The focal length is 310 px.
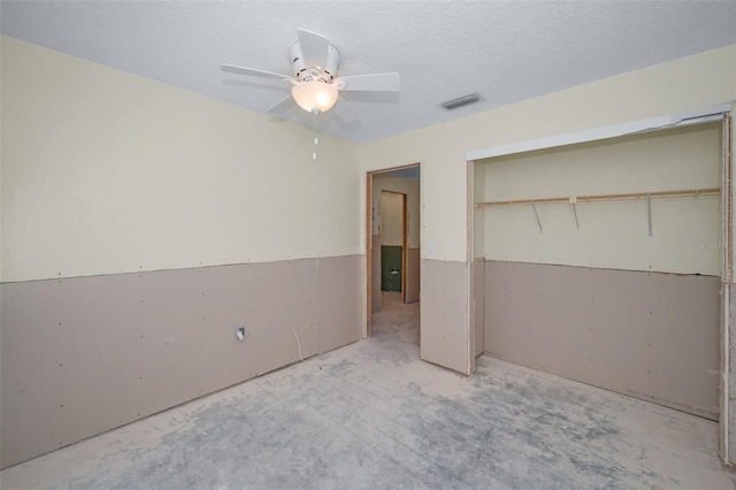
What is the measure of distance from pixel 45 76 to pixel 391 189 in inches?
169

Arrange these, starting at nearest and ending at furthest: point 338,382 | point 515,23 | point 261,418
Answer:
point 515,23 < point 261,418 < point 338,382

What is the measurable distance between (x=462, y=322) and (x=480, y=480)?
1444 millimetres

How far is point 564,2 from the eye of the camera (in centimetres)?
151

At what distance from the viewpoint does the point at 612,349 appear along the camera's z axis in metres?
2.66

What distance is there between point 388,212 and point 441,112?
3681 mm

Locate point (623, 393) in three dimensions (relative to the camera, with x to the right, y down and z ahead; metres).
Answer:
(2.12, 1.23, 2.59)

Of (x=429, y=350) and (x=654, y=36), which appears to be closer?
(x=654, y=36)

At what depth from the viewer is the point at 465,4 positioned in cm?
150

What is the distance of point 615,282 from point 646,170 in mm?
935

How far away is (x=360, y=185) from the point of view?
3.94 m

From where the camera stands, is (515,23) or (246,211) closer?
(515,23)

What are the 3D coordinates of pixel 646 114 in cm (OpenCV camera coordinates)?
(188, -88, 210)

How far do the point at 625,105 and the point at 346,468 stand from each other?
2.98m

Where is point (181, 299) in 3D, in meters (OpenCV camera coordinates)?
(-1.46, 0.43, 2.44)

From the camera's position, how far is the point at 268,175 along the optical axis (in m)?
2.96

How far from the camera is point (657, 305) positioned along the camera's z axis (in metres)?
2.47

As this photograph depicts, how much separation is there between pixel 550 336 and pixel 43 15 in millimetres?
4217

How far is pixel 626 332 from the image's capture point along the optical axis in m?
2.61

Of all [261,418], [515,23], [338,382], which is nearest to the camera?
[515,23]

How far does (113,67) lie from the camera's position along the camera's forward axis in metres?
2.08

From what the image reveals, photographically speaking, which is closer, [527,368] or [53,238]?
[53,238]

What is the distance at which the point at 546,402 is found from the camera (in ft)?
8.18
